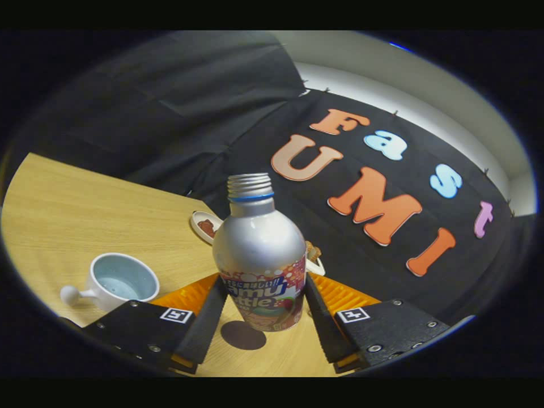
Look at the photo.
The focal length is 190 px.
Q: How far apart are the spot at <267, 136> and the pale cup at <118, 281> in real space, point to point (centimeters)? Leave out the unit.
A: 97.1
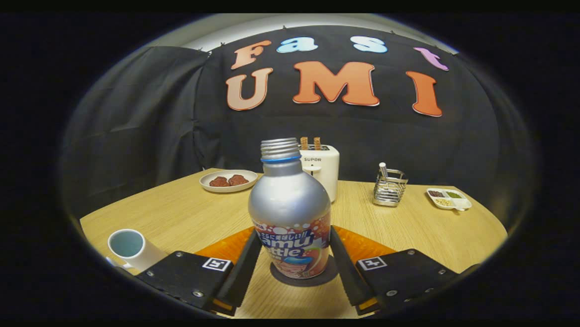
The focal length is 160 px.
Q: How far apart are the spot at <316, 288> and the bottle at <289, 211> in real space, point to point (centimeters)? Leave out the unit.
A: 16.1
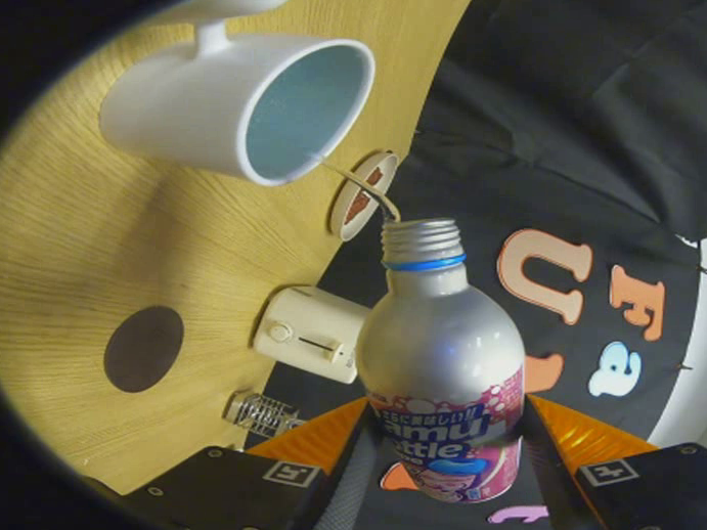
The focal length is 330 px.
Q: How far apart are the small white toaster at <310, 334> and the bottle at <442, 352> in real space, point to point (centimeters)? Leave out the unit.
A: 42.5
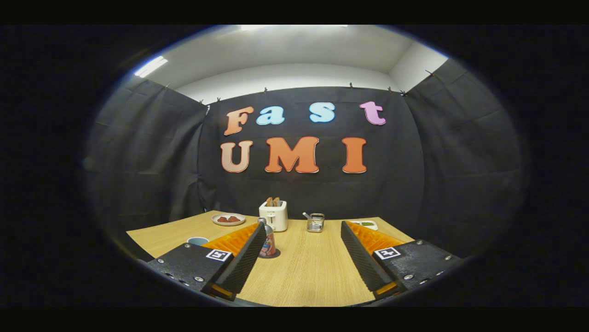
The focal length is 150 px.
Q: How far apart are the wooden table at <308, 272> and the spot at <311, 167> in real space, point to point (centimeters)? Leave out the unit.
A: 75.5
